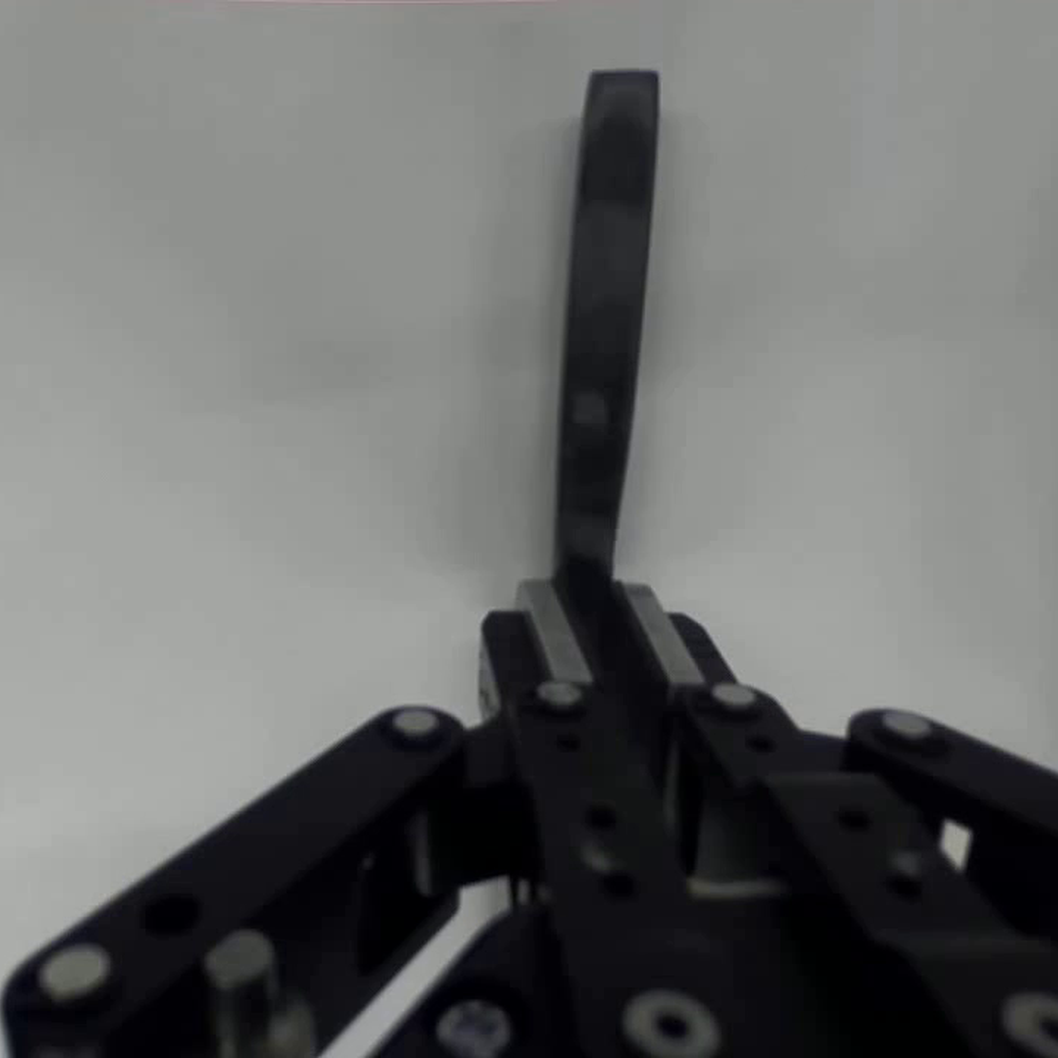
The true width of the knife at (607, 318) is 1.1 cm.
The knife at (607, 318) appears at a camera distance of 14.9 cm.
